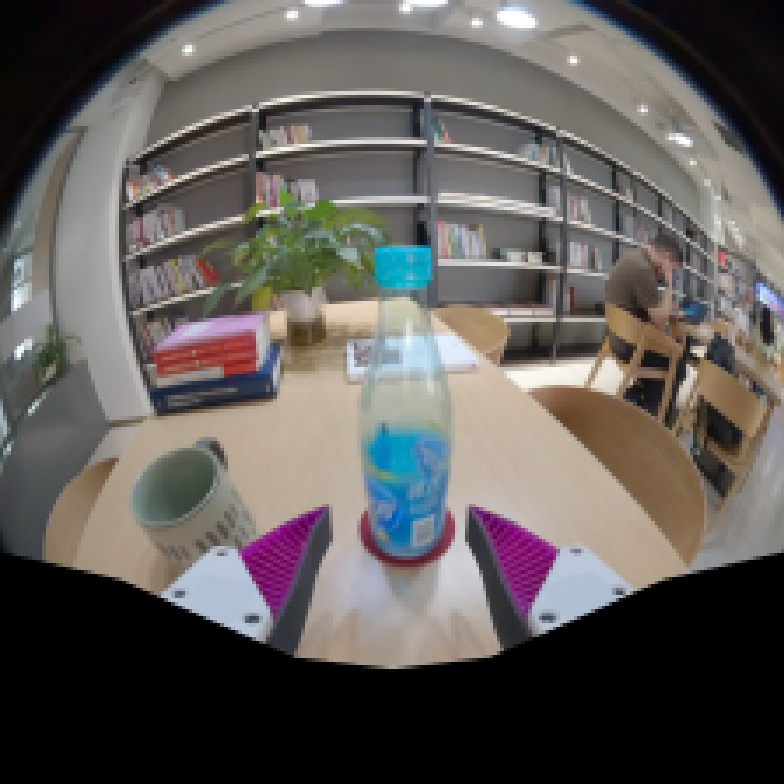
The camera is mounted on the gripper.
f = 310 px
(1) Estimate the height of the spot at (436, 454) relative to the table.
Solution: It's 115 millimetres up.
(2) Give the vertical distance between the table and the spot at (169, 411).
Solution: It's 0 millimetres up.
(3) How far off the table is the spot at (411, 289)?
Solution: It's 210 millimetres up.
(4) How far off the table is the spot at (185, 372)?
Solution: Its height is 69 millimetres.
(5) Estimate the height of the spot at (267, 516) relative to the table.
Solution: It's 0 millimetres up.
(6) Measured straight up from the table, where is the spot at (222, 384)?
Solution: It's 40 millimetres up.
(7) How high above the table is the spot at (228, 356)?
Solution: It's 81 millimetres up.
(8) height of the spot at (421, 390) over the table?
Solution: Its height is 157 millimetres.
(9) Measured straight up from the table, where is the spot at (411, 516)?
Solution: It's 65 millimetres up.
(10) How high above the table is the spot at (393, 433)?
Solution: Its height is 133 millimetres.
